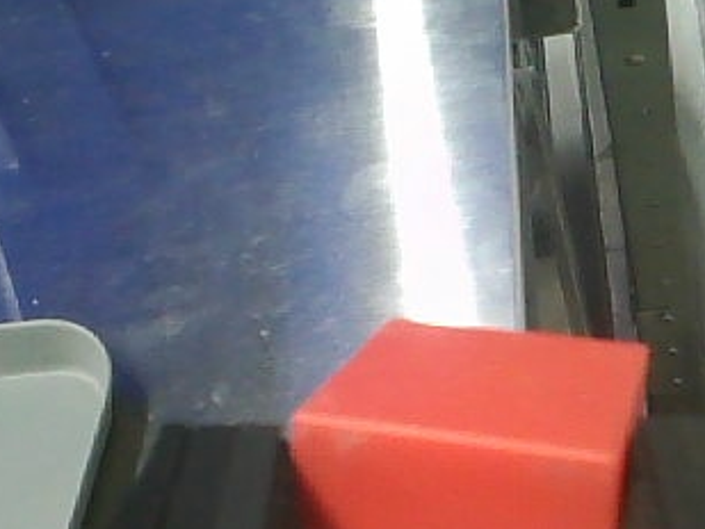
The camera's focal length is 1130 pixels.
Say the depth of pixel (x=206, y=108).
18in
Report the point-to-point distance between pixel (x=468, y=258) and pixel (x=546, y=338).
9in
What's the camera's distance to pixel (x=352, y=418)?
4in
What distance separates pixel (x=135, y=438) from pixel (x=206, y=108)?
6in
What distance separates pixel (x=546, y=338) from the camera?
5in
